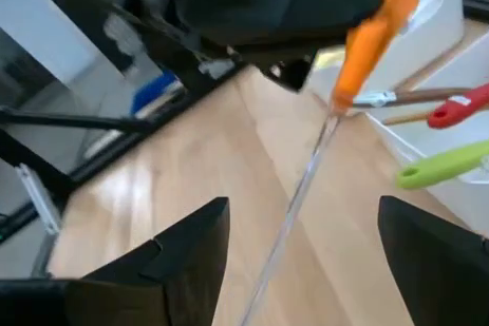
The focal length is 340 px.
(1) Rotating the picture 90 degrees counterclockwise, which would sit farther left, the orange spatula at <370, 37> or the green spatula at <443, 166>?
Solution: the orange spatula
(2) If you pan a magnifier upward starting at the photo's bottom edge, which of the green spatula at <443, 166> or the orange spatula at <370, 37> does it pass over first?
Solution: the green spatula
